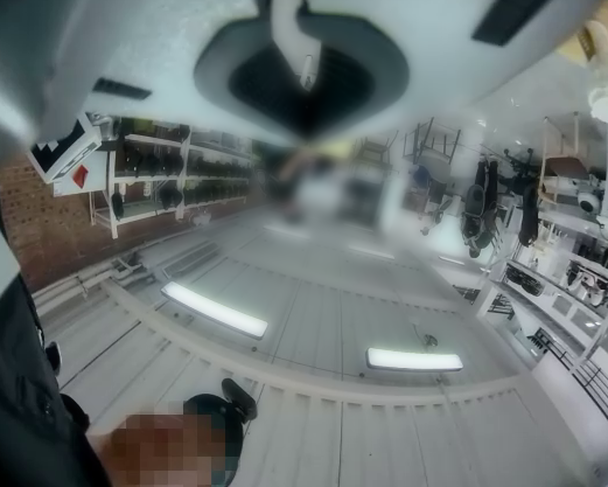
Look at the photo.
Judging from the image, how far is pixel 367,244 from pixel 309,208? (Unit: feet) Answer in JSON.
{"answer_ft": 6.0}

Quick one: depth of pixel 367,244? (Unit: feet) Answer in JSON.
{"answer_ft": 14.7}

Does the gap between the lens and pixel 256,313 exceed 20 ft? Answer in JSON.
{"answer": false}

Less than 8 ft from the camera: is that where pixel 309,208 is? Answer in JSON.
{"answer": false}

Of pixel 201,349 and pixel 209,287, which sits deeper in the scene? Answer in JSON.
{"answer": "pixel 209,287"}

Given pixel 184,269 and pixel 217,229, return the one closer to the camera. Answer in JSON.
{"answer": "pixel 184,269"}

